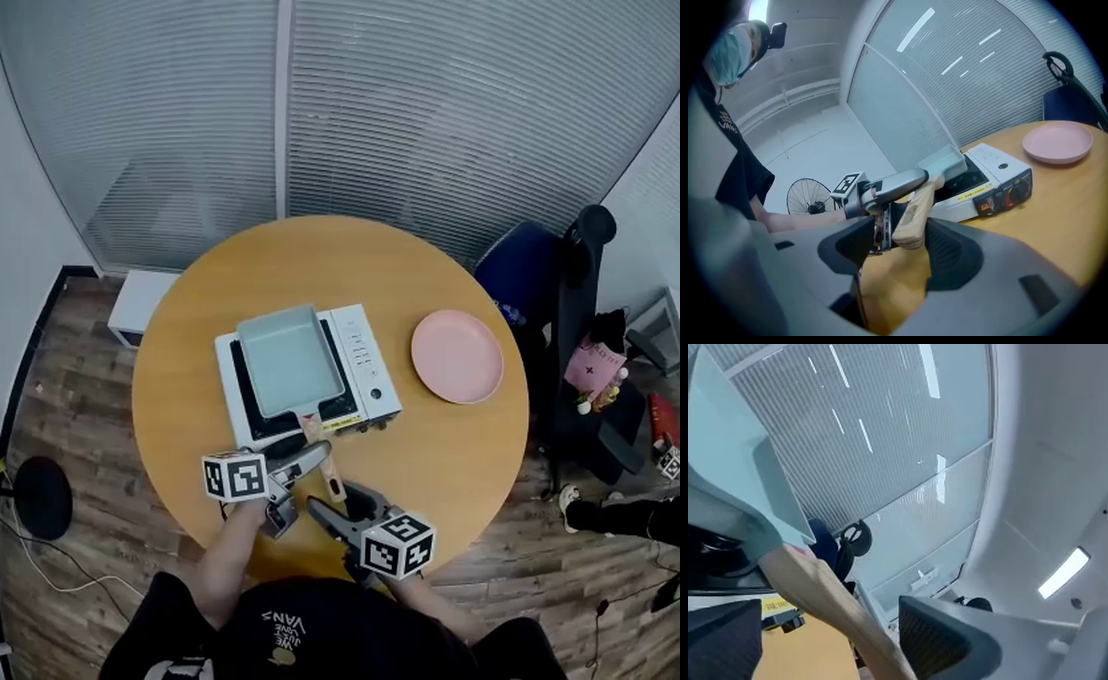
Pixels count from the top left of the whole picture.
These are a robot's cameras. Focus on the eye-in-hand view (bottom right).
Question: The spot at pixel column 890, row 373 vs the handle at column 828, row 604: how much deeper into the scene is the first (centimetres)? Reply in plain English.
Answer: Around 72.8 cm, I think.

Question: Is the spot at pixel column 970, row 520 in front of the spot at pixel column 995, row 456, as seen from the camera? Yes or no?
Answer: no

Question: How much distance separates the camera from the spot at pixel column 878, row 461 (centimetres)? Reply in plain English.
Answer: I'd say 106.5 cm.

